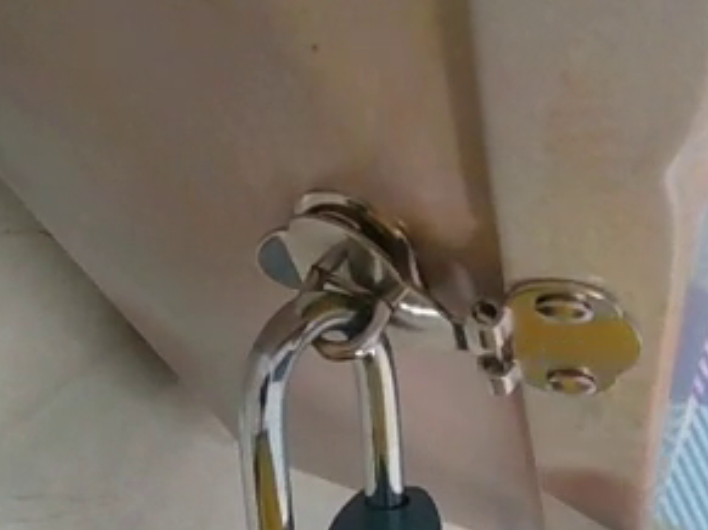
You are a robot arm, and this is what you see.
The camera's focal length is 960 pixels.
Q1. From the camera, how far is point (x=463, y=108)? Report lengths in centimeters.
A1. 7.4 cm

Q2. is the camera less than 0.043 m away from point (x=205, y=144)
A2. no

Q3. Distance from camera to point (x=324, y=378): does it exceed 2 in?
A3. yes

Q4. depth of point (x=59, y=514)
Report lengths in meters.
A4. 0.182 m

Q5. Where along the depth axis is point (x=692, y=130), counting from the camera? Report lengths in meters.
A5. 0.065 m

